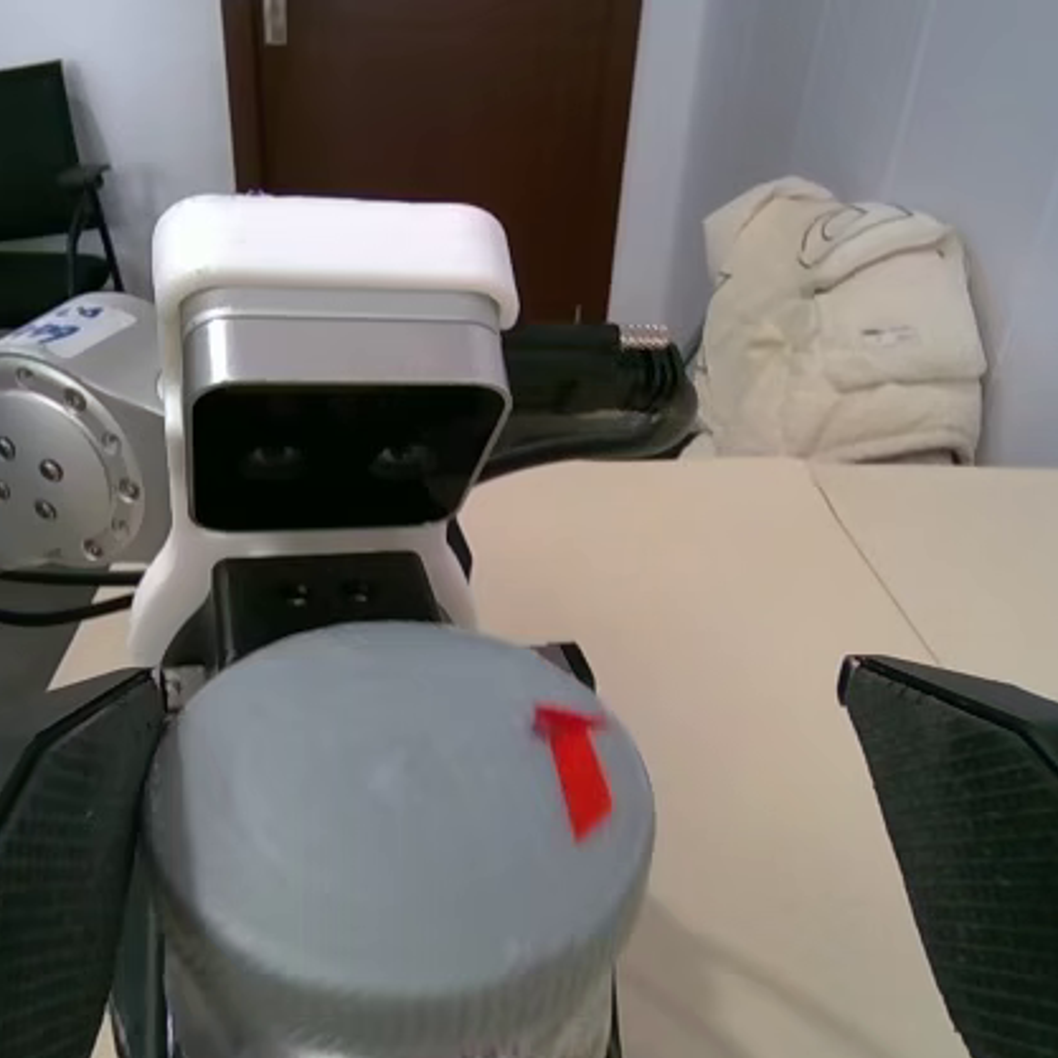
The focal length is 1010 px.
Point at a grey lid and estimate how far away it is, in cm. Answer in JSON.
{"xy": [379, 876], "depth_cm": 8.0}
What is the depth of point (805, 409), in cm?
105.7
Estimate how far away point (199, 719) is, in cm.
9.7
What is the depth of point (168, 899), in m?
0.085
